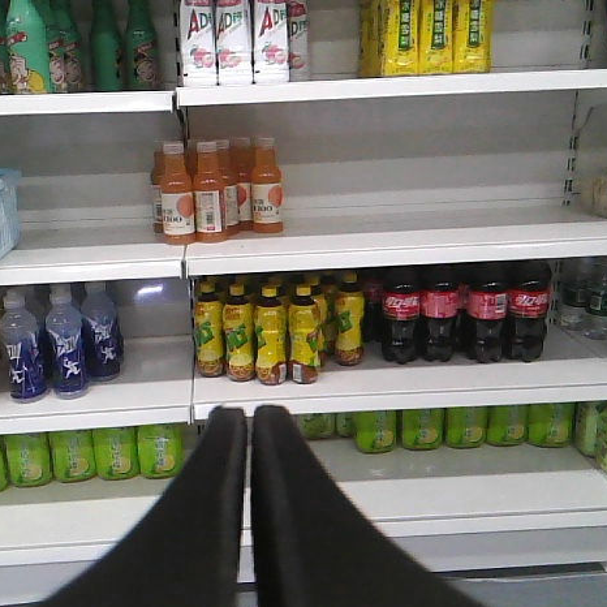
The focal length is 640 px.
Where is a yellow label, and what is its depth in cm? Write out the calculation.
Location: (349, 305)
Edge pixels: (349, 293), (349, 351)
Span in pixels = 351 - 293 = 58 px
Physical span ≈ 10.6 cm
Distance = focal length × physical span / span in pixels = 640 × 10.6 / 58 = 117.0 cm
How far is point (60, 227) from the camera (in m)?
1.490
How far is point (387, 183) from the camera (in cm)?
130.2
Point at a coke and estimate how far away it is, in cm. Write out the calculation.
Location: (401, 292)
Edge pixels: (383, 315), (418, 315)
Span in pixels = 418 - 383 = 35 px
Physical span ≈ 6.3 cm
Distance = focal length × physical span / span in pixels = 640 × 6.3 / 35 = 115.2 cm
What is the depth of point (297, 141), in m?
1.267
